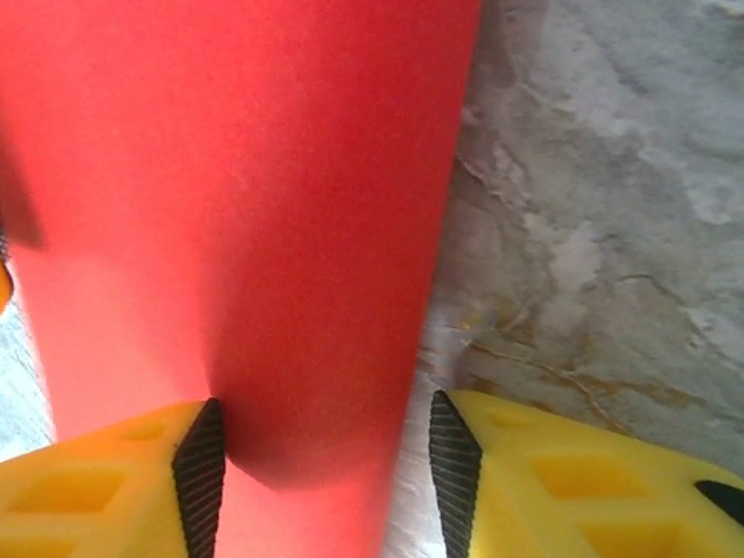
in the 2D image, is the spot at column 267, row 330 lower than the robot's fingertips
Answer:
No.
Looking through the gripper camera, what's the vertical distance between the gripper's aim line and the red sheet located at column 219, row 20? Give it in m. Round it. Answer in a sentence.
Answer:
From the hand camera's perspective, the red sheet is offset from the gripper centerline by 0.06 m up.
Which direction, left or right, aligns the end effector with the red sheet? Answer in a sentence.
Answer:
Relative to the end effector, the red sheet falls on the left.
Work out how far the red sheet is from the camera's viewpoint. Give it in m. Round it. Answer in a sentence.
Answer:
The distance from the camera to the red sheet is 0.07 m.
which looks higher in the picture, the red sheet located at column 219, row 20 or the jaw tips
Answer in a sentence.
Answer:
In the picture, the red sheet located at column 219, row 20 appears higher than the jaw tips.
